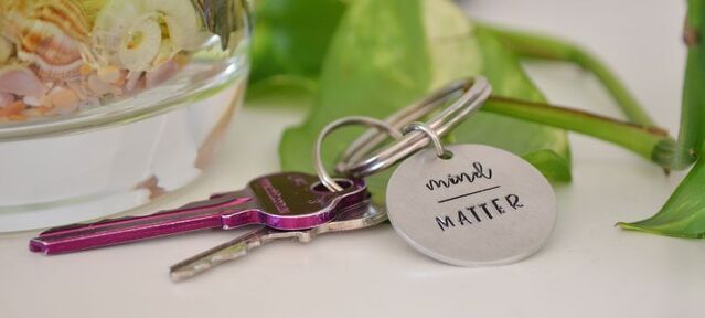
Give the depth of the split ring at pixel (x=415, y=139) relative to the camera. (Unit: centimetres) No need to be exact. 24 cm
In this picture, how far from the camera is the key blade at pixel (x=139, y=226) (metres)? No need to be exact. 0.23 m
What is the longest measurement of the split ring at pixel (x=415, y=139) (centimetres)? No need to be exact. 3 cm
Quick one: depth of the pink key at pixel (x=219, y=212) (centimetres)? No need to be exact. 23 cm
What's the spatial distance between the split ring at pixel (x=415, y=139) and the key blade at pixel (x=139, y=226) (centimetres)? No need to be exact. 5 cm
